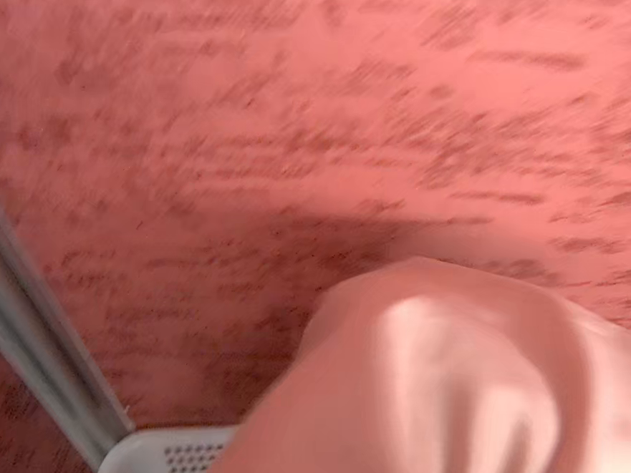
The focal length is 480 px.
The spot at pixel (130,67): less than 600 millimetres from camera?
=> Yes
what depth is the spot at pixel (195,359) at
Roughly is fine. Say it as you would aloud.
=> Four hundred sixty-nine millimetres
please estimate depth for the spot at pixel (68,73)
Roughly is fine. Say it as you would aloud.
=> Three hundred eighteen millimetres
